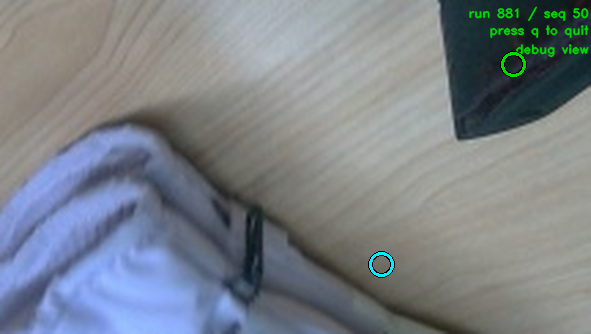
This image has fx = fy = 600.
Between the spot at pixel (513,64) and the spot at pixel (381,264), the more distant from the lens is the spot at pixel (381,264).
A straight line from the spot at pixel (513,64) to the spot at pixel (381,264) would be 184 millimetres long.
